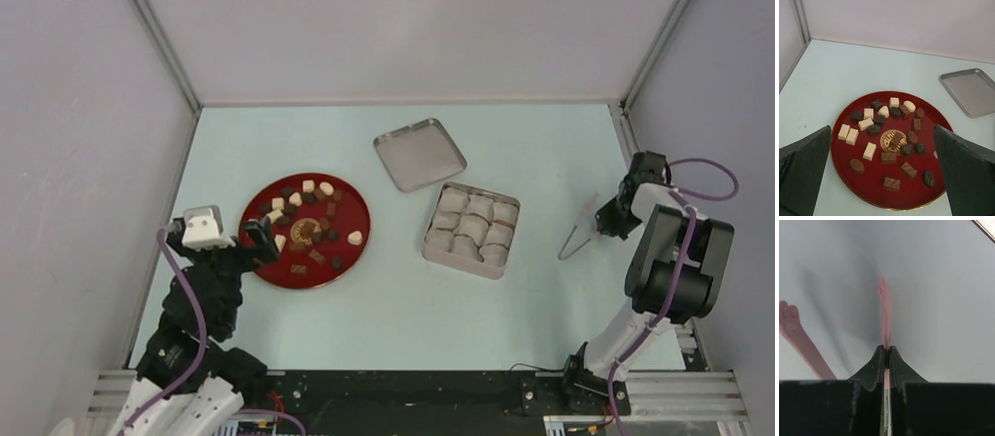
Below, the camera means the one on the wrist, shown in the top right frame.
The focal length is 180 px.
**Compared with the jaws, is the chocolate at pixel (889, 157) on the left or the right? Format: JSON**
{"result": "right"}

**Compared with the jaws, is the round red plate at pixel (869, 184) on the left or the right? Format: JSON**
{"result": "left"}

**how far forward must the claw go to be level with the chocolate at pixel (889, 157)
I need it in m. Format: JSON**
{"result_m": 0.085}

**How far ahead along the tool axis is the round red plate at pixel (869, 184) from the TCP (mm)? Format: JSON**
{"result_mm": 30}

